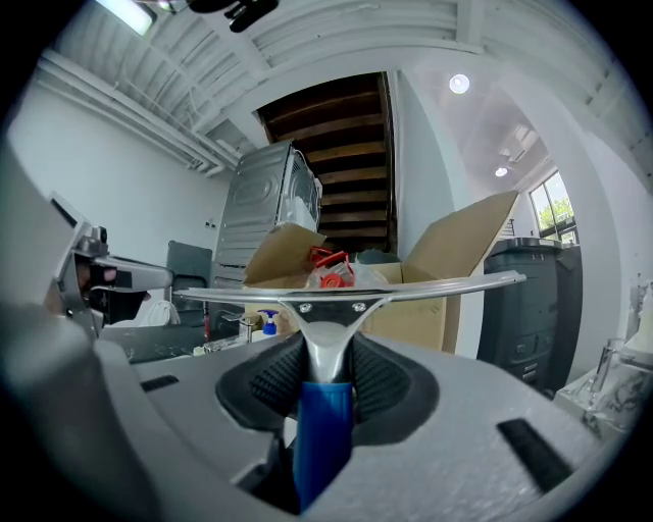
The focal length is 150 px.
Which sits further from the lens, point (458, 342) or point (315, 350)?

Point (458, 342) sits farther back.

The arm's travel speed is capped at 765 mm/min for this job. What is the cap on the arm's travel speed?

765 mm/min

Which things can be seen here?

In view are a squeegee, an open cardboard box with red items in it, a pump bottle with a blue top, a metal appliance, a dark bin, ceiling lights and a window.

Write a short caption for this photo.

A gripper holds a squeegee with a blue handle in a white-walled room.

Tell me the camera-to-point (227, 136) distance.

1.461 metres, roughly.

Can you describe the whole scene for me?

A gripper in the foreground holds a squeegee upright by its handle. Behind it are an open cardboard box, a metal appliance and a large dark bin in a room with white walls. Wooden stair-like slats show through an opening, and an archway leads to another area with a window.

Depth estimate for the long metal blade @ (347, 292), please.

It's 0.124 metres away.

